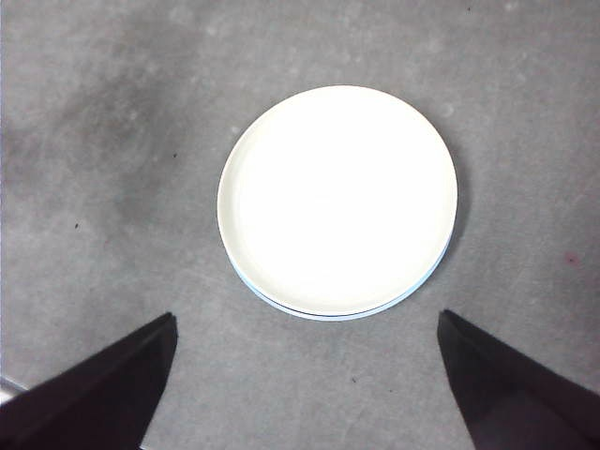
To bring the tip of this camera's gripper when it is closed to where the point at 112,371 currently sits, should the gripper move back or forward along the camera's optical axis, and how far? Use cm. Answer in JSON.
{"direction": "back", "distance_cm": 3.5}

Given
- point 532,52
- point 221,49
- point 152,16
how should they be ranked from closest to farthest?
1. point 532,52
2. point 221,49
3. point 152,16

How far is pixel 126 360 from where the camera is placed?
0.094 metres

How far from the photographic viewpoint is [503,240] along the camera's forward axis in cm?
34.7

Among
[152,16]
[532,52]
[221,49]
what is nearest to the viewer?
[532,52]

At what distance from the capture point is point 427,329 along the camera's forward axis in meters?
0.334

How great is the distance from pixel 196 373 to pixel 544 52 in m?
0.433

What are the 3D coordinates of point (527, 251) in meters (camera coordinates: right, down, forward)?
(0.176, 0.022, 0.340)

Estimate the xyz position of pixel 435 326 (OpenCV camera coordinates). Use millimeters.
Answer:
(100, 81, 333)

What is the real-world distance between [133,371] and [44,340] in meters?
0.369

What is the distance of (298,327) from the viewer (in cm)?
35.4

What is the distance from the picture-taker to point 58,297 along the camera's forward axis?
0.408 meters

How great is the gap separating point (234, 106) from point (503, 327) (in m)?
0.331

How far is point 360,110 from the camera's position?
39.9 cm

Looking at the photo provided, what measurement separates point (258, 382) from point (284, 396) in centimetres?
2.4

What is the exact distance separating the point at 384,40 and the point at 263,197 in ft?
0.702

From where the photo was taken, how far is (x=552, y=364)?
30.7 cm

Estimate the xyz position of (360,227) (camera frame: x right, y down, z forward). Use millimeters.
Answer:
(47, 3, 373)

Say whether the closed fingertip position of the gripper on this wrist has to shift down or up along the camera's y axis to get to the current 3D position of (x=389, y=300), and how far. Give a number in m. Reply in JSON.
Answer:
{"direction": "down", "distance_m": 0.030}

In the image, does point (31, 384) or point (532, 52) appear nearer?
point (31, 384)

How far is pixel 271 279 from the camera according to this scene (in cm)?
35.9

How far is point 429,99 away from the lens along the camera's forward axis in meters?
0.411

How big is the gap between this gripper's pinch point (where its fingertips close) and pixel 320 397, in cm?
23.3

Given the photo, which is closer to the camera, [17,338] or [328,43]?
[17,338]

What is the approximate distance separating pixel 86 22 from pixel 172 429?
0.510 meters

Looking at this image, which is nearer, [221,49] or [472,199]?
[472,199]

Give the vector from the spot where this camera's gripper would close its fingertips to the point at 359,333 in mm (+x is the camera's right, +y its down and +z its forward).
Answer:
(41, 59, 220)
